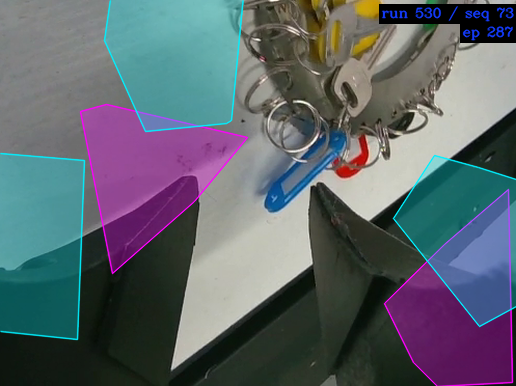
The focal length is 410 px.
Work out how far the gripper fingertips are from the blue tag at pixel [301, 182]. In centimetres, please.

About 3.9 cm straight-line.

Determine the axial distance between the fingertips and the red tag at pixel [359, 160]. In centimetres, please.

Roughly 5.5 cm.

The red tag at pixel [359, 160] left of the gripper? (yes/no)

No

